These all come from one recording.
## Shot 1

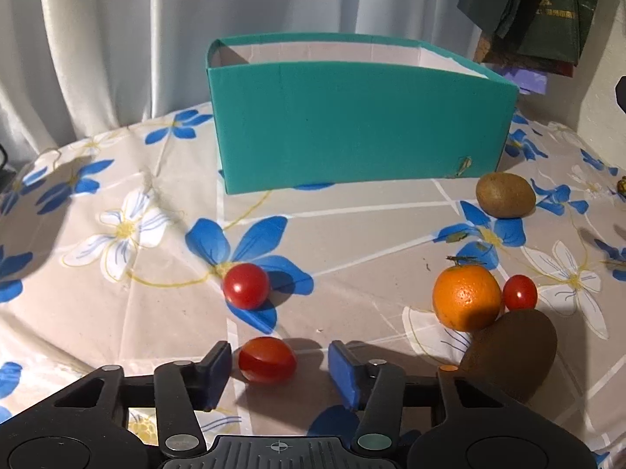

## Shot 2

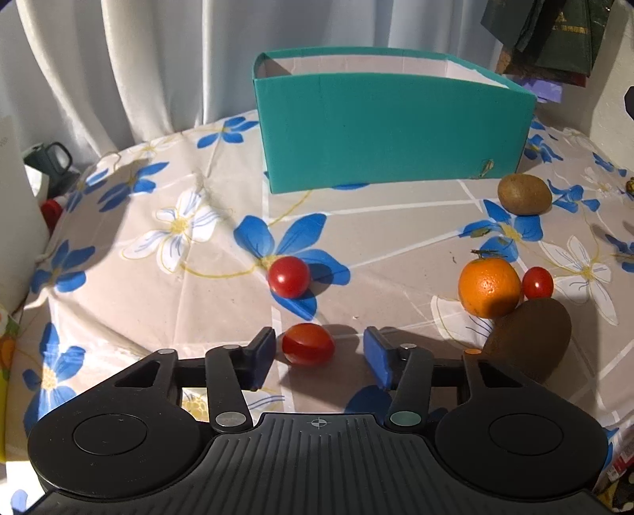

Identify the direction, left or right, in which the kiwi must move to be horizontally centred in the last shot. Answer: left
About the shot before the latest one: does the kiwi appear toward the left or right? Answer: right
